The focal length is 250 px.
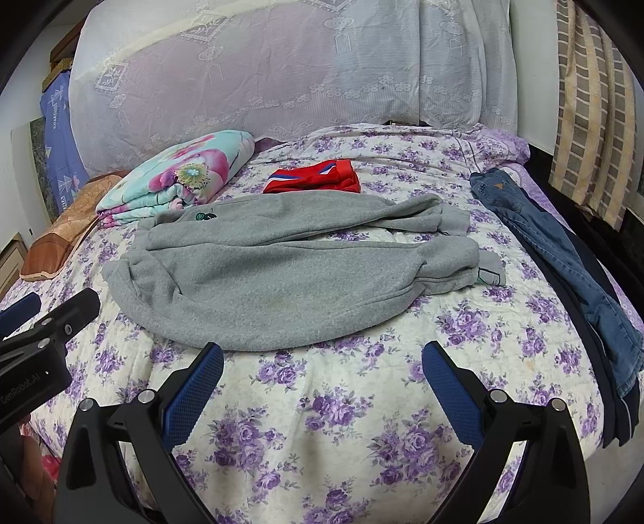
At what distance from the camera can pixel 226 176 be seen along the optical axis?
610mm

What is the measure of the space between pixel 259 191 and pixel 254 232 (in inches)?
10.40

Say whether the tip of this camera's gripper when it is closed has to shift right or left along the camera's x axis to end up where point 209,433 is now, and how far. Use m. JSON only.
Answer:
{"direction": "left", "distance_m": 0.112}

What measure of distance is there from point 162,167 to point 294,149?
43.0 centimetres

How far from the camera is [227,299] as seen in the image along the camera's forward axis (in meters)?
0.315

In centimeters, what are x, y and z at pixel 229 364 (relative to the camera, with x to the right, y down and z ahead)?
(-10.6, 10.0, 25.2)

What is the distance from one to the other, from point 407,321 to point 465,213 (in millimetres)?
292

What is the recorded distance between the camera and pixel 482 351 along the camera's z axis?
24.1 cm

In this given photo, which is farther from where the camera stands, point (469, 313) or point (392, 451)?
point (469, 313)

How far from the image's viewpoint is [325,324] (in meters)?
0.256

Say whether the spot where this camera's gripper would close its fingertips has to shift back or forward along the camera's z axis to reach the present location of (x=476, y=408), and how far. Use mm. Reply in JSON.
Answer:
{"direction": "back", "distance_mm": 66}

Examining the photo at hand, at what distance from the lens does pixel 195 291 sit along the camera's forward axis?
12.96 inches

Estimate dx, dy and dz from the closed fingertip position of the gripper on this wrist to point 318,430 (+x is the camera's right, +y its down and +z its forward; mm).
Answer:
(-6, 103, 63)

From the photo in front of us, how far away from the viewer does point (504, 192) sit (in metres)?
0.454

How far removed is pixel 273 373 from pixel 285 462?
0.097 metres

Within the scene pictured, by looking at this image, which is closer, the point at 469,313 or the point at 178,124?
the point at 469,313

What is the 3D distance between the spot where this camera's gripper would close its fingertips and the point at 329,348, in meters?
0.140

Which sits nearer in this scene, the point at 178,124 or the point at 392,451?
the point at 392,451

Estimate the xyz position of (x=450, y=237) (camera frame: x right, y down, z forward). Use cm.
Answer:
(20.2, -6.0, 35.8)

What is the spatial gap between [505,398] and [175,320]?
336 mm

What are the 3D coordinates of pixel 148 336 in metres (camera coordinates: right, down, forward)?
(-0.237, 0.083, 0.266)

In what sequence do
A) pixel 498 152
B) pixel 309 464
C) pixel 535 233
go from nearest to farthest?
pixel 309 464, pixel 535 233, pixel 498 152

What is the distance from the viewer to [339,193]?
0.489m

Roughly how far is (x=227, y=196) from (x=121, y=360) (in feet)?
1.598

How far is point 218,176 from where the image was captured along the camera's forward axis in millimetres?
568

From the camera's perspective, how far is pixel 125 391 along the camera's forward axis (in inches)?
7.90

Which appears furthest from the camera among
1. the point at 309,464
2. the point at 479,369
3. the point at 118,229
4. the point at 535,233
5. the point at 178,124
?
the point at 178,124
